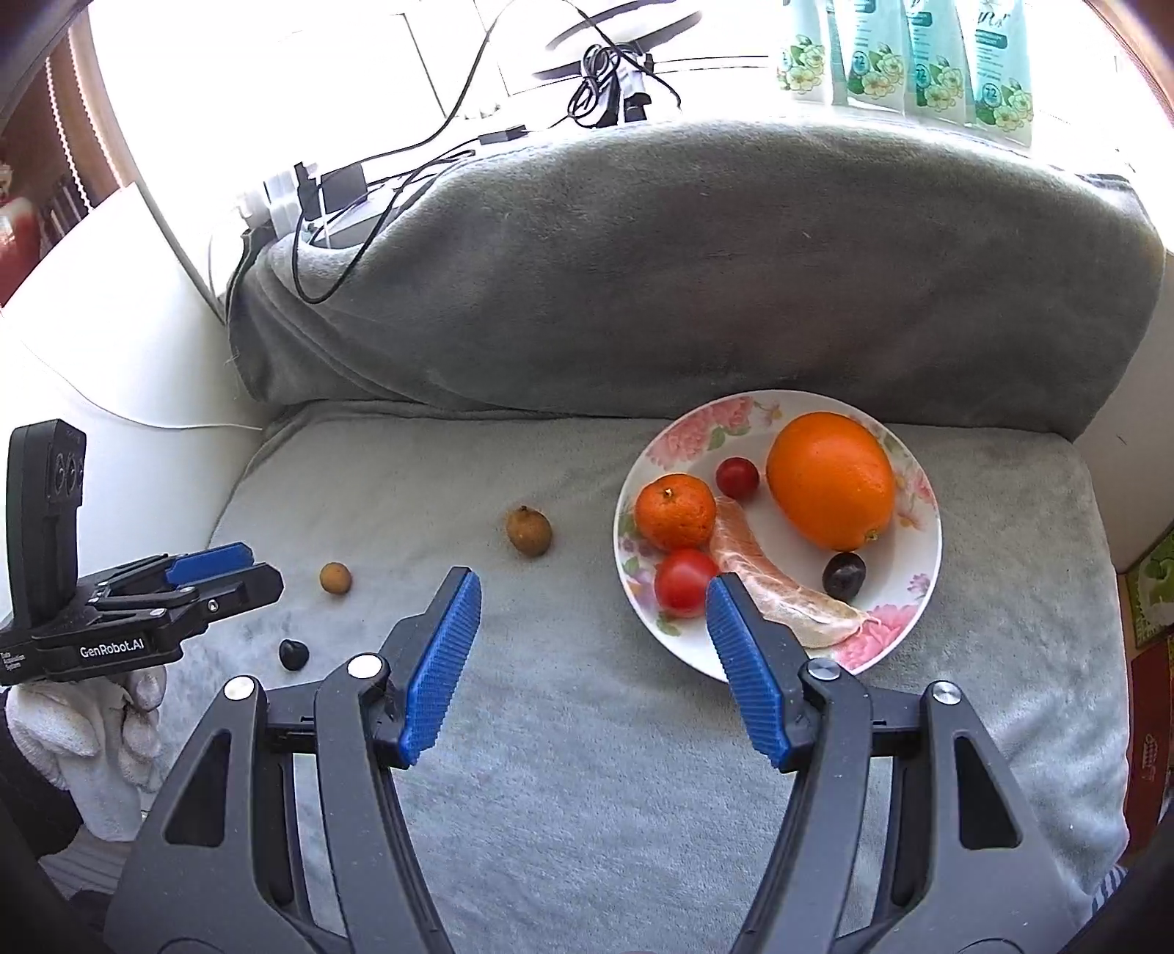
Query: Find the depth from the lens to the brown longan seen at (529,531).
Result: Around 26.4 centimetres
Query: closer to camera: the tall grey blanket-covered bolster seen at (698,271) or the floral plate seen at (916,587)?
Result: The floral plate
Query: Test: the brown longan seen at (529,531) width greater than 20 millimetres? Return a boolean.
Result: True
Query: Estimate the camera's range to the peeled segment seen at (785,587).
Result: Around 19.4 centimetres
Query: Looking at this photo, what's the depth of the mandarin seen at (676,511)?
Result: Around 21.0 centimetres
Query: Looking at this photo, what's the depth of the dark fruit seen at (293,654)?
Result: Around 25.3 centimetres
